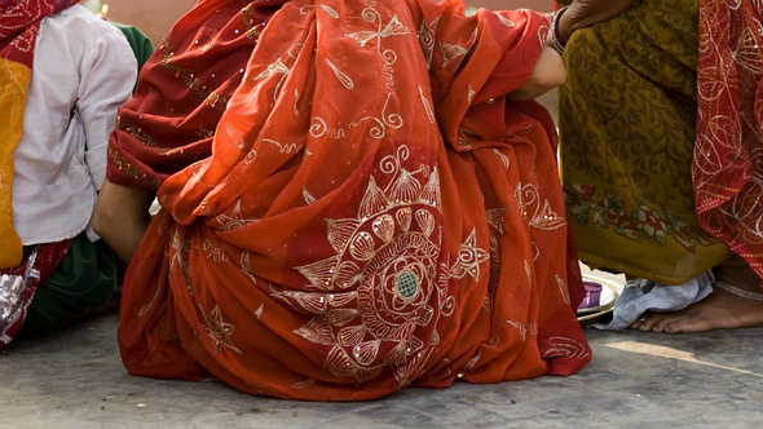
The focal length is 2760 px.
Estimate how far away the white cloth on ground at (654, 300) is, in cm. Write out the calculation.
Endpoints: (595, 327), (713, 286)
Physical span ≈ 30.2 cm
Span in the image = √((713 − 595)² + (327 − 286)²) = 125 px
Depth = focal length × physical span / span in the image = 2760 × 30.2 / 125 = 666.8 cm
